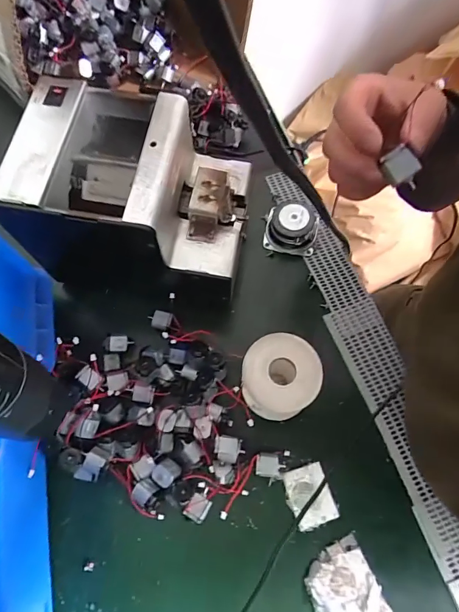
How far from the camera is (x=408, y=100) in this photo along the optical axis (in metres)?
0.26

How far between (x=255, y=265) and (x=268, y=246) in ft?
0.08

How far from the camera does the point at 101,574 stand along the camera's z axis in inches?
12.59

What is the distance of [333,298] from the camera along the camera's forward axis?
15.86 inches

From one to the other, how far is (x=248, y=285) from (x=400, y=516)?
10.04 inches

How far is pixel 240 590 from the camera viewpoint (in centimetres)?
31.9

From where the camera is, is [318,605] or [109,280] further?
[109,280]

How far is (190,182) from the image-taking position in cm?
36.1

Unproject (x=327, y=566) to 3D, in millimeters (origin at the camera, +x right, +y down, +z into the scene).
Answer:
(79, 211, 321)

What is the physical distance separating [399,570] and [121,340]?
30.7 centimetres

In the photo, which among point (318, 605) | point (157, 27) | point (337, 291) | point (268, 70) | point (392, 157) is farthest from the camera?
point (268, 70)

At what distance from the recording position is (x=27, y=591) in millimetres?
285

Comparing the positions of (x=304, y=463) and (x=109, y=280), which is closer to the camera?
(x=304, y=463)

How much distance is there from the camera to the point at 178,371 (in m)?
0.37

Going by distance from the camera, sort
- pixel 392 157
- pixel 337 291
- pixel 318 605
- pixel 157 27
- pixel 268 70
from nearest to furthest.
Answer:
pixel 392 157
pixel 318 605
pixel 337 291
pixel 157 27
pixel 268 70

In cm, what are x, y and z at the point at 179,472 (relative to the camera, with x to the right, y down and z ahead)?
(-4.2, 14.1, 33.5)

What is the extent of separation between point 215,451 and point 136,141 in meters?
0.28

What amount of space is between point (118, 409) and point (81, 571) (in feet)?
0.42

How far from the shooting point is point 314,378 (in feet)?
1.03

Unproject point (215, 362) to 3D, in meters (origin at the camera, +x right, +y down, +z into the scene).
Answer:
(-0.013, 0.050, 0.353)

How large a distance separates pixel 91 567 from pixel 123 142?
0.36 meters

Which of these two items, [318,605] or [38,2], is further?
[38,2]

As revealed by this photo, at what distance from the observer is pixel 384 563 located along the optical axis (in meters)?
0.33
